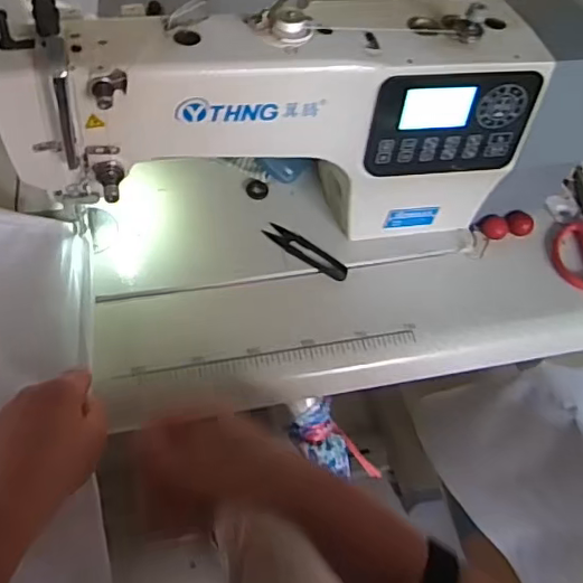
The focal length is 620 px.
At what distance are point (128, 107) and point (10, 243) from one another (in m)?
0.194

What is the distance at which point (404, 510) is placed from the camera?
1304mm

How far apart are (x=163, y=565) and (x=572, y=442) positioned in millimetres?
731

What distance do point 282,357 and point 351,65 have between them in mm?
268

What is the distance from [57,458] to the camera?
43.6 centimetres

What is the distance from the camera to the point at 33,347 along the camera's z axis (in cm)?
55.1

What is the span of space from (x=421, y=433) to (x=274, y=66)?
2.945ft

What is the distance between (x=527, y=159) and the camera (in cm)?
68.3

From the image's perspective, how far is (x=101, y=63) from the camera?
1.431 ft

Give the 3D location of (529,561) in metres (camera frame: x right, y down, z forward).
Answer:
(0.346, 0.383, 1.021)

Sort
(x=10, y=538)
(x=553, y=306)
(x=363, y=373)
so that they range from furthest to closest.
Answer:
(x=553, y=306) → (x=363, y=373) → (x=10, y=538)

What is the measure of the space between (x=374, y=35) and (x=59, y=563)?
1.516 ft

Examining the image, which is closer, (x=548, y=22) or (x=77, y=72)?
(x=77, y=72)

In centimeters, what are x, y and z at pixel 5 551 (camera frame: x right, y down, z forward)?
(-17.5, 15.3, 39.9)

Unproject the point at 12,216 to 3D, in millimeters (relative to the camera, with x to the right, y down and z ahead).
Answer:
(-266, -74, 576)

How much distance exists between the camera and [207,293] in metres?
0.613

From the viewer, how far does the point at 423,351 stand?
62.1 centimetres

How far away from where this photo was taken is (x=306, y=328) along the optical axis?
61.4cm

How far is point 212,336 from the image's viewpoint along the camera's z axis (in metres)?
0.607

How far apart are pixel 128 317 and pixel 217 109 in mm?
219

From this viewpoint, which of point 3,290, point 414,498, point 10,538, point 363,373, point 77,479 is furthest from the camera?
point 414,498

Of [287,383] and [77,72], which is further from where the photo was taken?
[287,383]
